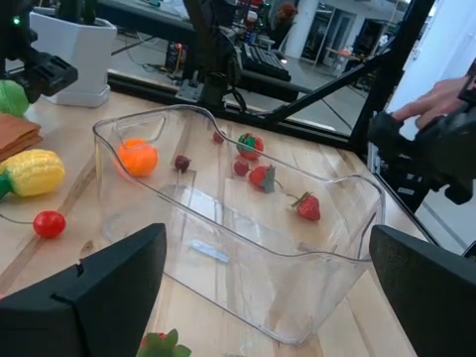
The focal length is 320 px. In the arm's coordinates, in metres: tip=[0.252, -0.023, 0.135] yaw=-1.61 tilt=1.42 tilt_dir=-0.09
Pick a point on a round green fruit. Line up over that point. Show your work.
Round green fruit: at (8, 96)
Where the gripper would land: below the image
Offset right in the image ~ -0.279 m
Offset up in the image ~ 0.309 m
Image right, in the arm's axes = (cos(yaw), sin(yaw)) = (cos(-1.61), sin(-1.61)) = (-0.039, -0.999)
Image up, in the arm's axes = (-sin(yaw), cos(yaw)) = (0.999, -0.039)
Move = offset right * image right + offset up * image up = -0.279 * (-0.039, -0.999) + 0.309 * (0.999, -0.039) = (0.320, 0.267) m
Target = tip + move = (0.252, -0.023) + (0.320, 0.267) = (0.572, 0.244) m
Distance to move = sqrt(0.320**2 + 0.267**2) = 0.417 m
Lined up already (within 0.02 m)? 0.417 >= 0.02, so no
